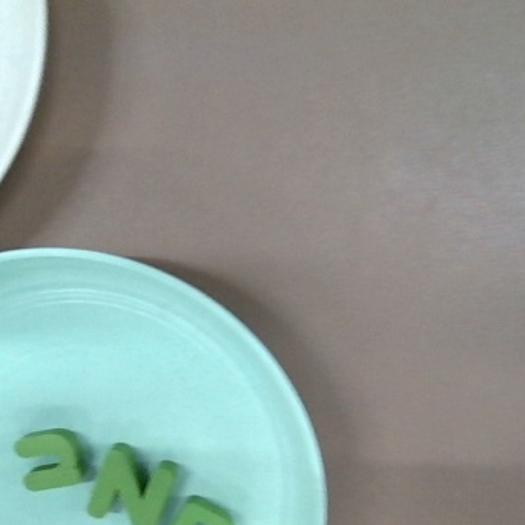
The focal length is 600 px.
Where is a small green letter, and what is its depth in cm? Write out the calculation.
Pixel: (59, 442)
Endpoints: (45, 430), (55, 487)
Size in the image = sqrt((55 - 45)**2 + (487 - 430)**2) = 58 px
Physical size ~ 2.5 cm
Depth = focal length * physical size / size in the image = 600 * 2.5 / 58 = 25.9 cm
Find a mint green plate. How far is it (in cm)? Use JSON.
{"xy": [14, 343], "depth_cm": 24.2}
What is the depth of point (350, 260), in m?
0.238
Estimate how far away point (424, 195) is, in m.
0.233
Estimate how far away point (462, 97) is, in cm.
22.6
